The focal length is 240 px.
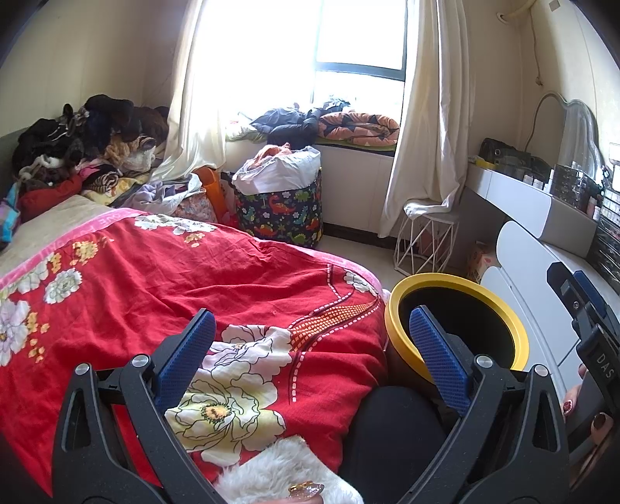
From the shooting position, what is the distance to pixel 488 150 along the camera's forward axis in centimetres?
108.1

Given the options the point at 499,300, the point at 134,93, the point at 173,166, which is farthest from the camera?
the point at 134,93

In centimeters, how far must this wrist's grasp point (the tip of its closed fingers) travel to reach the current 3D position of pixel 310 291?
26.0

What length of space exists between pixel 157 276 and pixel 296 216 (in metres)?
0.992

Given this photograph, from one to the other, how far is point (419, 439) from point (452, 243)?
1315 millimetres

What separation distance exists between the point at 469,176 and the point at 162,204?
1.766 metres

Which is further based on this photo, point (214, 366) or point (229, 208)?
point (229, 208)

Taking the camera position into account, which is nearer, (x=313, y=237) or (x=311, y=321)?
(x=311, y=321)

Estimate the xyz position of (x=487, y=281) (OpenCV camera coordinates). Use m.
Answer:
(0.732, 0.141, 0.778)

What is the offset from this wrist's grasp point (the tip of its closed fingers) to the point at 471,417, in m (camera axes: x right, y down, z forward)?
(0.044, 0.012, -0.090)

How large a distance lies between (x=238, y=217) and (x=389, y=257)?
3.309ft

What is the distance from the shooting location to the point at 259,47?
1667mm

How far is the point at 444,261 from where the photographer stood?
4.197 feet

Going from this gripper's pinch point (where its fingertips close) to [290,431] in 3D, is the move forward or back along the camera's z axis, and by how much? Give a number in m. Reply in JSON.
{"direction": "forward", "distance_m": 0.040}

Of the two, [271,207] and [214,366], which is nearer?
[214,366]

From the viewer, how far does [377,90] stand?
177.5 centimetres

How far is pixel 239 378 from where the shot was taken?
21.2 centimetres

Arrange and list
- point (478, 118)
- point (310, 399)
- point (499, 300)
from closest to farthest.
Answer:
point (310, 399), point (499, 300), point (478, 118)

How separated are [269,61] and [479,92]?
186.1 cm

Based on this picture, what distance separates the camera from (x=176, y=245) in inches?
17.24

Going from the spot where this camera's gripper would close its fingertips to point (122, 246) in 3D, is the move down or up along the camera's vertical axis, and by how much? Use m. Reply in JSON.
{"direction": "up", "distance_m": 0.036}

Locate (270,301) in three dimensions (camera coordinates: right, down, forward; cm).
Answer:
(-6.0, 8.3, 35.8)

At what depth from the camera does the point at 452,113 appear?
968 mm

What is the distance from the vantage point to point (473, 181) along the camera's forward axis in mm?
1062

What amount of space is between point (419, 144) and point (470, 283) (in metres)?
1.053

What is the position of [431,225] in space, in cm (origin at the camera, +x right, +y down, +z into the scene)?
(69.0, -12.0, 122.8)

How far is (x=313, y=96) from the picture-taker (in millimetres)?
1891
